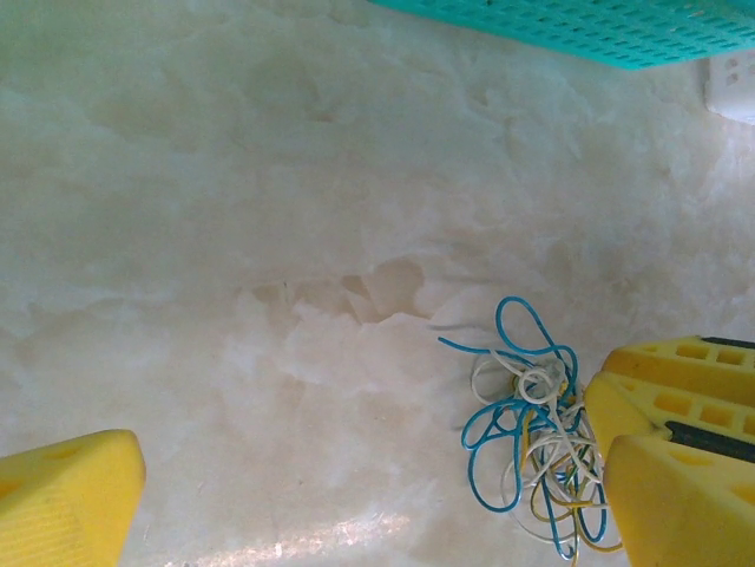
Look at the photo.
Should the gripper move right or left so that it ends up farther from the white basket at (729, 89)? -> left
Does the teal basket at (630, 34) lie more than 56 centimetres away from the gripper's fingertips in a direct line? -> No.
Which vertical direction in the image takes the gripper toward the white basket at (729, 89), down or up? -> up
